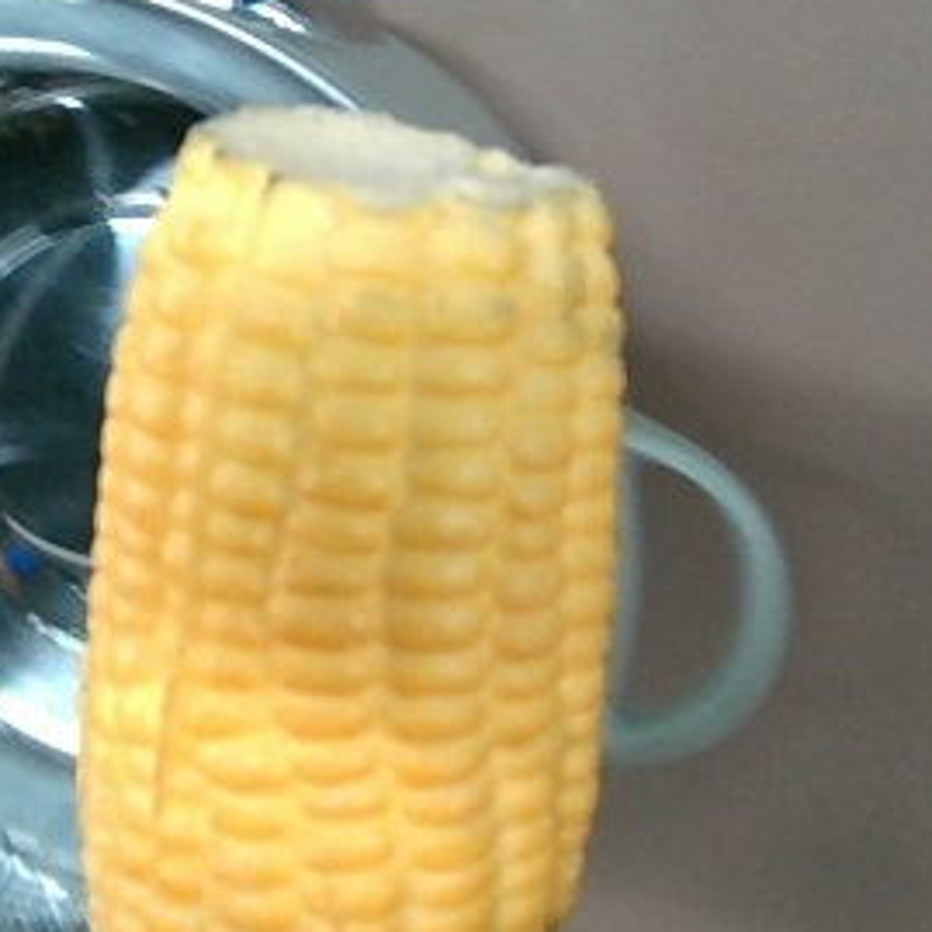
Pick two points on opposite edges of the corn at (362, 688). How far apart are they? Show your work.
Actual size ≈ 4.7 cm
Endpoints: (89, 670), (601, 704)
Apparent size = √((601 − 89)² + (704 − 670)²) = 513 px
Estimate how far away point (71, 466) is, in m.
0.388
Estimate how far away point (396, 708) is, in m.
0.115
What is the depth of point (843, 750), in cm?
41.0
